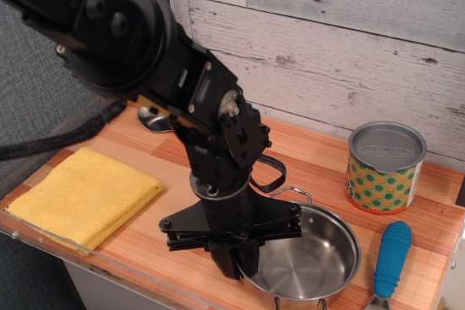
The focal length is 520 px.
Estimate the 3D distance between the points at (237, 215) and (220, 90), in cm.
10.9
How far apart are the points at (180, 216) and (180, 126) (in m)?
0.085
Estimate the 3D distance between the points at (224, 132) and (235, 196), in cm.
5.8
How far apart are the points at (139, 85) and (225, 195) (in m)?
0.125
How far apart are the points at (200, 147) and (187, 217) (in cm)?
8.4
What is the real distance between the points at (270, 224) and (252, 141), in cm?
9.2
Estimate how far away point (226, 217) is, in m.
0.358
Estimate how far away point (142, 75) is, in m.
0.212
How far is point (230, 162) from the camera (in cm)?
31.6
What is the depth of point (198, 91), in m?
0.255
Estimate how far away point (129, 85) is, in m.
0.213
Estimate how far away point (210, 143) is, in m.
0.311
